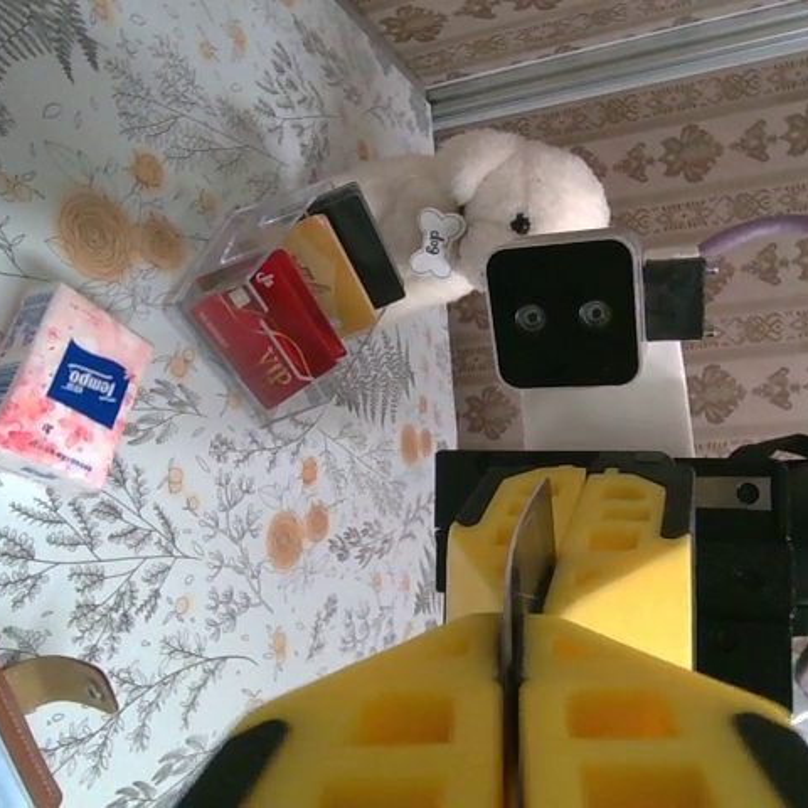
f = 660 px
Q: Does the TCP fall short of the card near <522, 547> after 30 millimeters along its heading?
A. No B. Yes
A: A.
